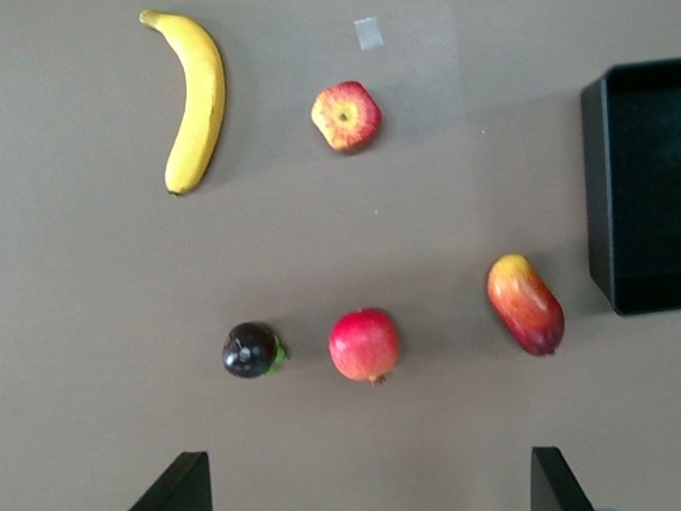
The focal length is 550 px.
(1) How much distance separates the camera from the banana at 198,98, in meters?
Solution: 0.553 m
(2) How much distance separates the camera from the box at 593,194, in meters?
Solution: 0.574 m
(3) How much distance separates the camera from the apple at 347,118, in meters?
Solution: 0.535 m
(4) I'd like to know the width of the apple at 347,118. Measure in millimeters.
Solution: 59 mm
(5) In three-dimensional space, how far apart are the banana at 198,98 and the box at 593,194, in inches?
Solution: 16.6 in
